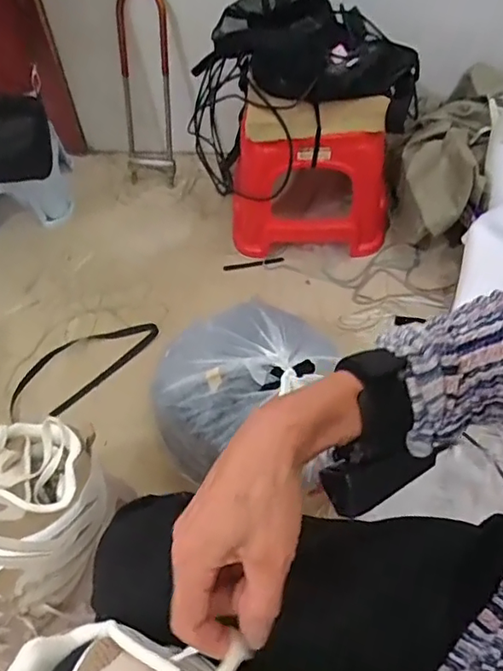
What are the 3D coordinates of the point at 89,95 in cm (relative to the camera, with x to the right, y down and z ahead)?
(-37.2, -55.3, 126.8)

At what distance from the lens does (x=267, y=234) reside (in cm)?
112.4

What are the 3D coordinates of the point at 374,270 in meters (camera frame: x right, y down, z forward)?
(0.249, -0.131, 1.124)

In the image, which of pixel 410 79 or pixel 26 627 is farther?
pixel 410 79

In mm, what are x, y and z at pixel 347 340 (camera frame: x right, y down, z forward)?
(182, 10, 1054)

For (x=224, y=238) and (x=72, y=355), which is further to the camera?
(x=224, y=238)

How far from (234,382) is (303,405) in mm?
444

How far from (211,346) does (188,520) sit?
49.7cm

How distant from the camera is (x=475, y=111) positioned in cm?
111.4

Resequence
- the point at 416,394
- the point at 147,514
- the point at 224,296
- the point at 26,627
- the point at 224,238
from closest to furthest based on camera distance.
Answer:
the point at 416,394 → the point at 147,514 → the point at 26,627 → the point at 224,296 → the point at 224,238

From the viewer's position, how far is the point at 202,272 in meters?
1.138

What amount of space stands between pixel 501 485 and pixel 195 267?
703 millimetres

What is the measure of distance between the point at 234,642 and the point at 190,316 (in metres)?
0.786

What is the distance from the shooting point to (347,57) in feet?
3.022

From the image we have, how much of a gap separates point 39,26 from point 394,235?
0.836 metres

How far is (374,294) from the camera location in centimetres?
109.9

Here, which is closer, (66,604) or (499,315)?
(499,315)

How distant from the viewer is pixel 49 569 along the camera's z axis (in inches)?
19.61

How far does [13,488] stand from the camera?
0.492 meters

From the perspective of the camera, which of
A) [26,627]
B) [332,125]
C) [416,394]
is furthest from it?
[332,125]

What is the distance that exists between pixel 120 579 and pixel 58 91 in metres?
1.185

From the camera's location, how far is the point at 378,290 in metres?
1.106

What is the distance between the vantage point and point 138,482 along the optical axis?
93.1cm
